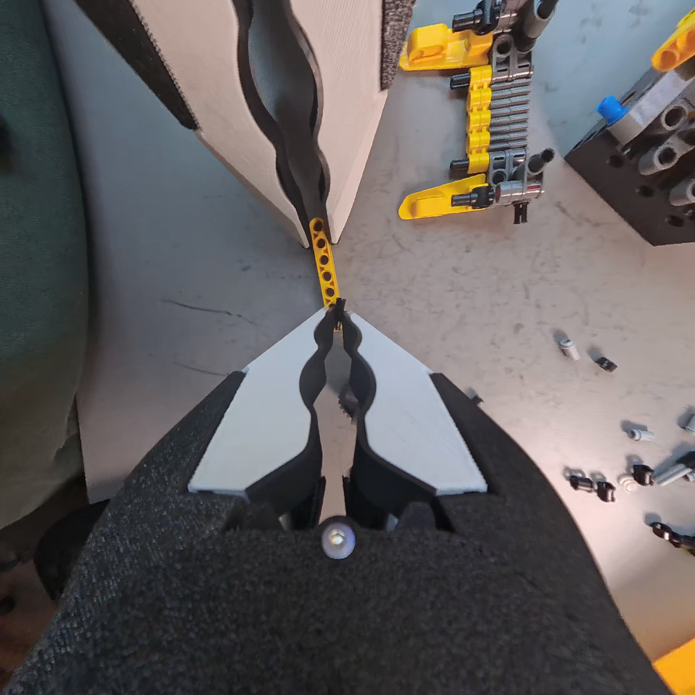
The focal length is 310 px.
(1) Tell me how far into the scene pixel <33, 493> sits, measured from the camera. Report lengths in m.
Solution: 0.20 m
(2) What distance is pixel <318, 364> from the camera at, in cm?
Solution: 10 cm
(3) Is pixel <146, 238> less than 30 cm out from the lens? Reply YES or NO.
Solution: YES
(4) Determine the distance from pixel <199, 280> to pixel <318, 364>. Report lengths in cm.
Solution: 11 cm
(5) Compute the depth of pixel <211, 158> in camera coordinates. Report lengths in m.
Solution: 0.15 m
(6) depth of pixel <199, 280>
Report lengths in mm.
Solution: 167 mm
